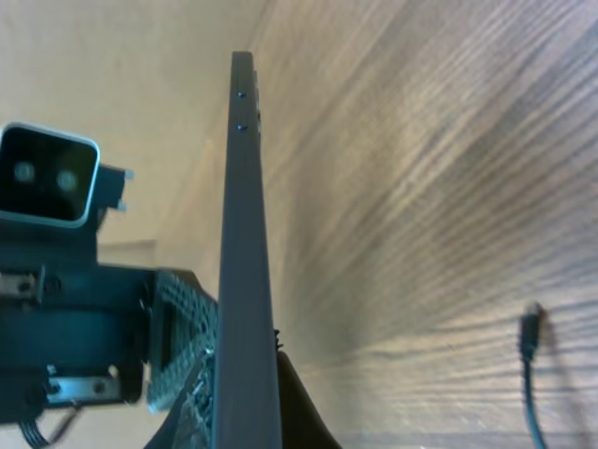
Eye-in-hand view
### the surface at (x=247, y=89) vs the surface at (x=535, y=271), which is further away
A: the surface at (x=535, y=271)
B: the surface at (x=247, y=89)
A

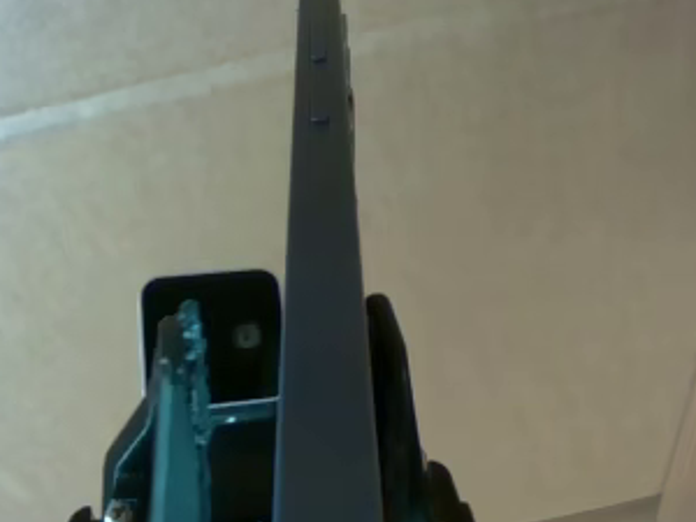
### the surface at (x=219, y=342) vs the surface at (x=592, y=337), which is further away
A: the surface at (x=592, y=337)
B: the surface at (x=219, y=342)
A

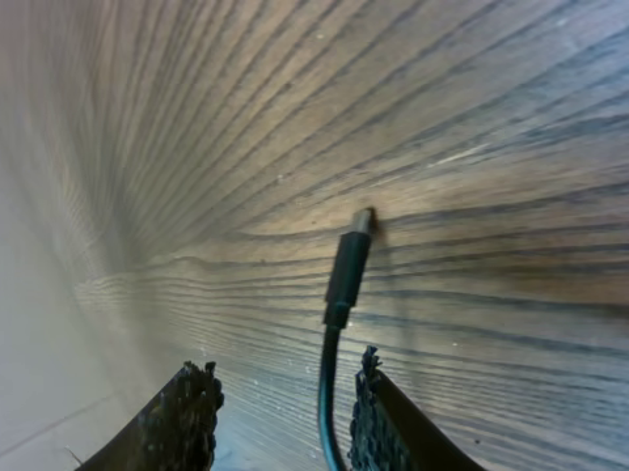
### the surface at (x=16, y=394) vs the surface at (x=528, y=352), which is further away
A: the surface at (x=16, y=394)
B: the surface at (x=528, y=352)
A

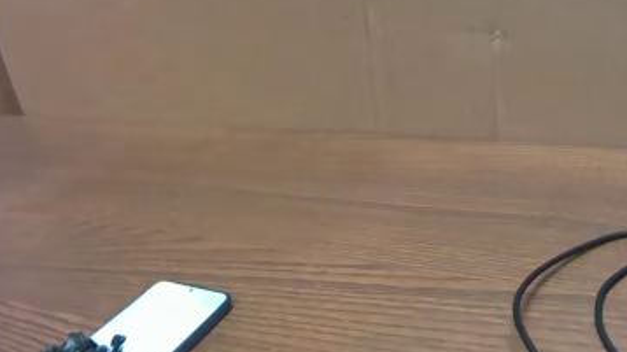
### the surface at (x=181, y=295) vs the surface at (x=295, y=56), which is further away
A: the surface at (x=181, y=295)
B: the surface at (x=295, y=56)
B

